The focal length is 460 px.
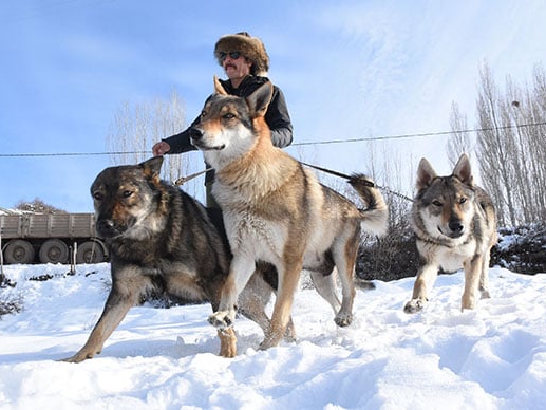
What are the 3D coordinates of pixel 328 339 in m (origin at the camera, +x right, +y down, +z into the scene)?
(0.44, 1.06, 3.65)

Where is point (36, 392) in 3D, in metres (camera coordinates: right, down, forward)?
(-1.07, 0.85, 2.04)

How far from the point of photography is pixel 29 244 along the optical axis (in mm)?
21040

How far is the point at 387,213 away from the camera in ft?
16.3

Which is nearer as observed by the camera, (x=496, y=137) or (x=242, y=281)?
(x=242, y=281)

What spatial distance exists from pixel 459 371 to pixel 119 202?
8.25 ft

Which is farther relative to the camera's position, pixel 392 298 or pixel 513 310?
pixel 392 298

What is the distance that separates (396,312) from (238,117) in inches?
119

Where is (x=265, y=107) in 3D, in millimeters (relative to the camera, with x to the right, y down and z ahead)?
(-63, -814, 3835)

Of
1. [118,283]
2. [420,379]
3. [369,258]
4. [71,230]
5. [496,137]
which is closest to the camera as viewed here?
[420,379]

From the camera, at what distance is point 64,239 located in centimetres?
2132

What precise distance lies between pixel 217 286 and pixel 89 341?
104 centimetres

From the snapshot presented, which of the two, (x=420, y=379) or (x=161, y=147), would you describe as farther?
(x=161, y=147)

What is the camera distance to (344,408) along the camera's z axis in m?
1.67

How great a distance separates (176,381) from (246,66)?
3600mm

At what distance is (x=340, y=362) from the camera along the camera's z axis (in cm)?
216

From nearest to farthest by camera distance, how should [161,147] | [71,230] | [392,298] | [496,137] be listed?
1. [161,147]
2. [392,298]
3. [71,230]
4. [496,137]

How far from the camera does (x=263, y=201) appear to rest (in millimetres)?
3519

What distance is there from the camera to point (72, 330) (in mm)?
8695

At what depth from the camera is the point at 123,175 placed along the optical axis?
355 cm

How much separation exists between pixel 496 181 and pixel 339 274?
25.2 meters

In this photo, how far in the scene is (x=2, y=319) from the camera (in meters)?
10.3

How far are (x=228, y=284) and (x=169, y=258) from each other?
506 mm
